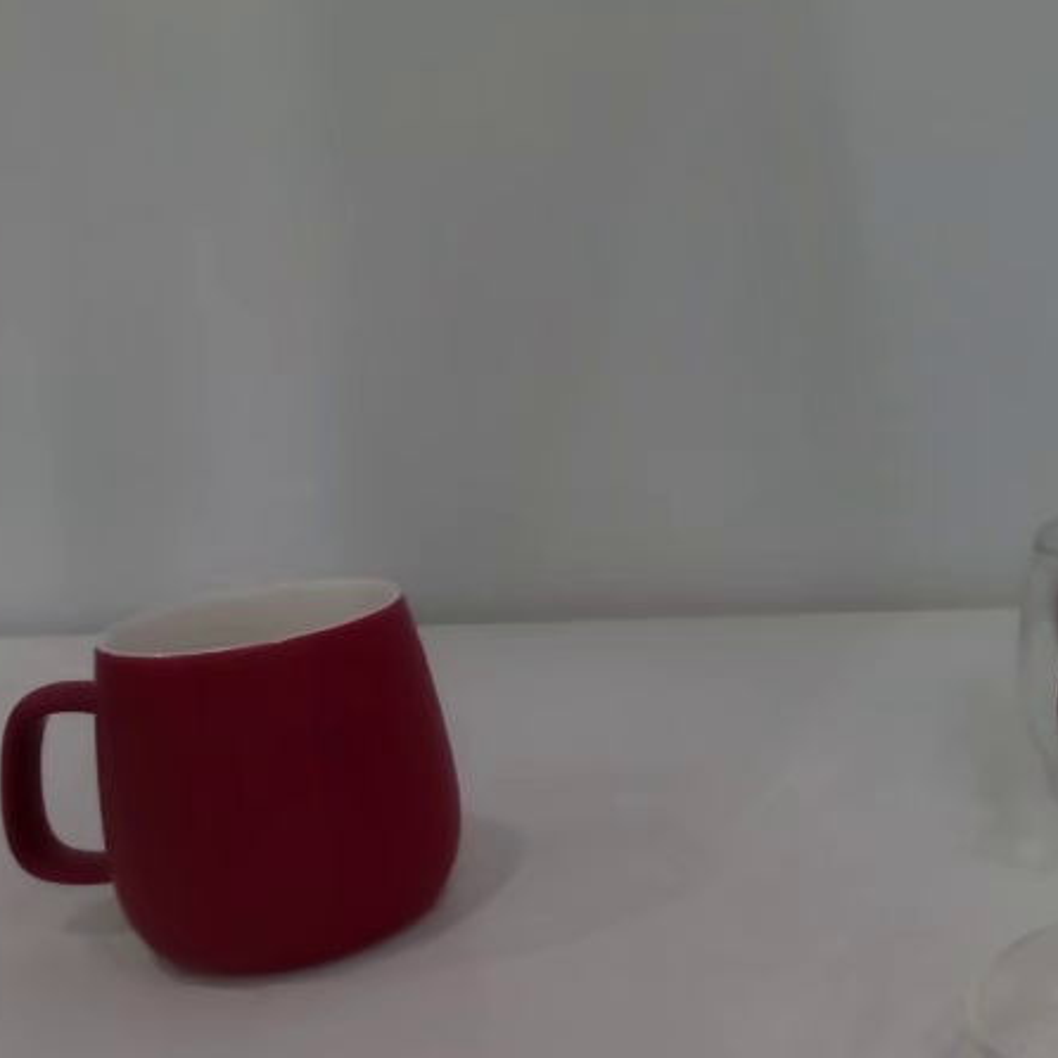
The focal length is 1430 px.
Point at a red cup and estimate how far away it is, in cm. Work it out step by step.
Location: (262, 774)
Opposite edges: (8, 839), (450, 741)
Apparent size = √((450 - 8)² + (839 - 741)²) = 453 px
Physical size ≈ 12.0 cm
Depth = focal length · physical size / apparent size = 1430 · 12.0 / 453 = 37.9 cm
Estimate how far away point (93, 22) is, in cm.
66.1
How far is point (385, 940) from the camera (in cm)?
36.8
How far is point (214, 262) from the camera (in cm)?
68.3
